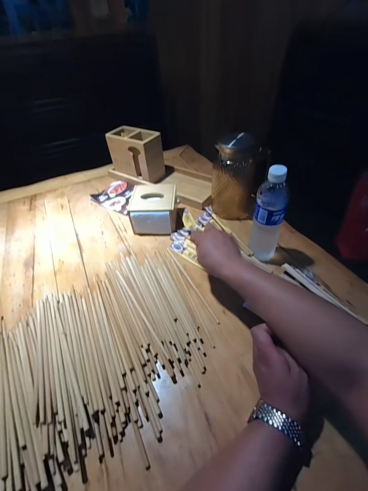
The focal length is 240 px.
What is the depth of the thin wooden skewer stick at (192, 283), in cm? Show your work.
Edges: (168, 248), (218, 324)
True size ≈ 20.6 cm
Size in pixels = √((218 - 168)² + (324 - 248)²) = 91 px
Distance = focal length · true size / size in pixels = 240 · 20.6 / 91 = 54.3 cm
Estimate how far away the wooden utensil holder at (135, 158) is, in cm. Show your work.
Edges: (109, 153), (163, 153)
True size ≈ 18.7 cm
Size in pixels = 163 - 109 = 54 px
Distance = focal length · true size / size in pixels = 240 · 18.7 / 54 = 83.1 cm
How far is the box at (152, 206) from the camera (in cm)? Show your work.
Edges: (152, 184), (152, 235)
True size ≈ 14.5 cm
Size in pixels = 235 - 184 = 51 px
Distance = focal length · true size / size in pixels = 240 · 14.5 / 51 = 68.2 cm
